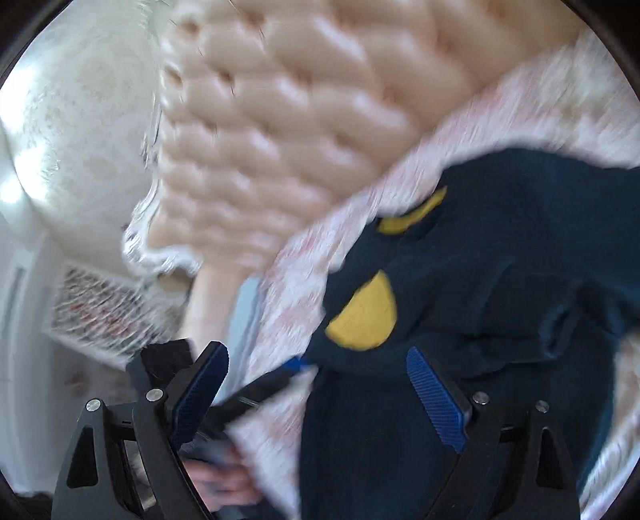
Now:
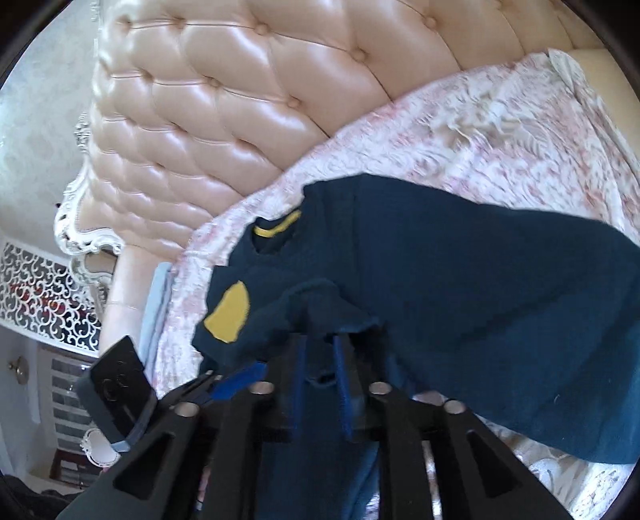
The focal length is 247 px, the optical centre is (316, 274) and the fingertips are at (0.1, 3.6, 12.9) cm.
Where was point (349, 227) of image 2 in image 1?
[519, 197]
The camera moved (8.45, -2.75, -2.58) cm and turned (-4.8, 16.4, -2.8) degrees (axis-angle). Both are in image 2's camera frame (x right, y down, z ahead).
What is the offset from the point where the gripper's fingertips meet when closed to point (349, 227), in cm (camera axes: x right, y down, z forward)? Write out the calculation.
In image 1: (519, 197)
Lens distortion: too large to triangulate
Depth by eye ≈ 18.7 cm
Right of the camera = (x - centre x) * depth / focal length = (349 - 316) * 18.7 / 247 = 2.5 cm
Down from the camera = (y - centre y) * depth / focal length = (227 - 274) * 18.7 / 247 = -3.6 cm
Offset = (right, down, depth) - fingertips = (2.5, -3.6, 18.7) - (0.1, 3.6, 12.9) = (2.4, -7.2, 5.8) cm
Would the fingertips close on that exact spot? no
